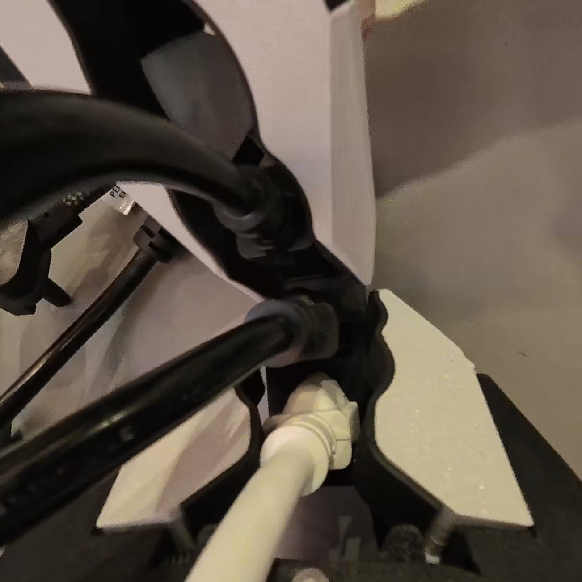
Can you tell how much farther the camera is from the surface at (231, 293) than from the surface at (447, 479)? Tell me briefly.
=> Roughly 10.1 cm.
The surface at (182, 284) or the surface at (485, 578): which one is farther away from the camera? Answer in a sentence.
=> That's the surface at (182, 284).
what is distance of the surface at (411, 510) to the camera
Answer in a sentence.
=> The depth is 6.0 cm.
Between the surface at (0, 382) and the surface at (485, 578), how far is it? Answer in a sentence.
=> It's about 21.1 cm.
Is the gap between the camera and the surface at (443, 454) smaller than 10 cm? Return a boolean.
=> true
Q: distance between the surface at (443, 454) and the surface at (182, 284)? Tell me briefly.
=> 13.3 cm or so.
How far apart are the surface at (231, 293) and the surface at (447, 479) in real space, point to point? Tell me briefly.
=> 11.9 cm
